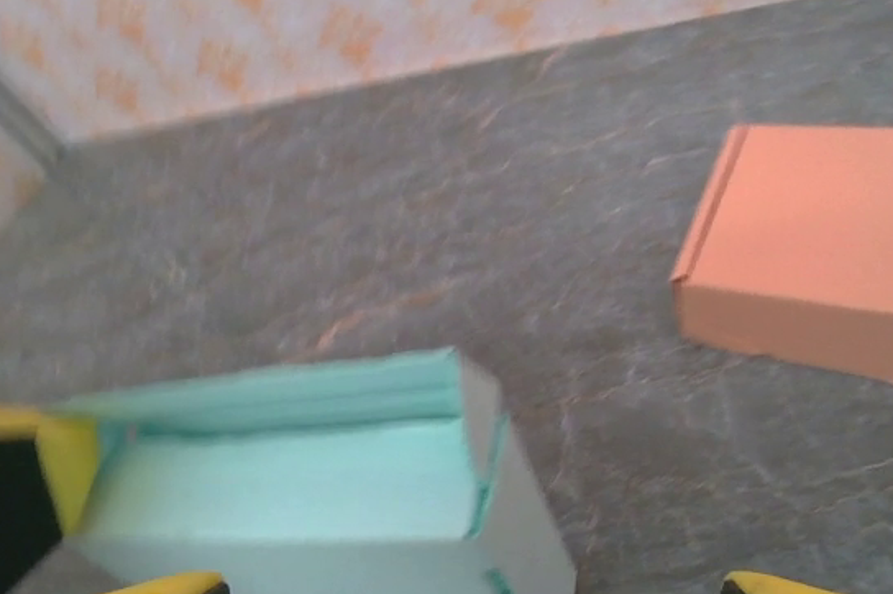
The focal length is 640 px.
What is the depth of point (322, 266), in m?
0.426
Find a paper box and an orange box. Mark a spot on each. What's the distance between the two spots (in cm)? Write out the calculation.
Paper box: at (363, 504), depth ≈ 18.2 cm
Orange box: at (834, 251), depth ≈ 25.3 cm
Gap across the image ≈ 19.4 cm
Depth gap = 25.3 − 18.2 = 7.1 cm
Total distance = √(gap across the image² + depth gap²) = √(19.4² + 7.1²) = 20.7 cm
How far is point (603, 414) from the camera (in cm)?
29.3
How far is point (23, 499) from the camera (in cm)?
18.4
